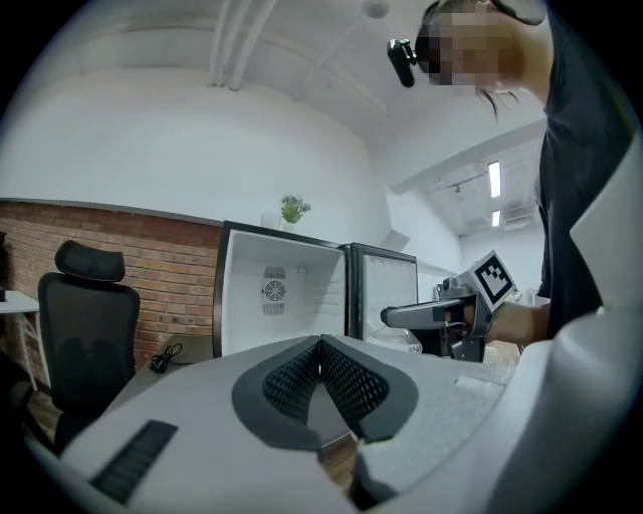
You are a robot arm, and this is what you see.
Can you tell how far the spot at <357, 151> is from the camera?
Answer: 1.67 metres
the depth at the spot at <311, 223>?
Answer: 1.12 metres
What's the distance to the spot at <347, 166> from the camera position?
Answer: 1.48 metres
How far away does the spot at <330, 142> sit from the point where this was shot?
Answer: 1.42 metres
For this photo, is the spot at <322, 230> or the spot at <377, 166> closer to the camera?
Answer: the spot at <322, 230>
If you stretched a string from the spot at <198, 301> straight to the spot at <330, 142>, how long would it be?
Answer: 1.86 metres
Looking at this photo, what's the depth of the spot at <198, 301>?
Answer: 0.73 metres
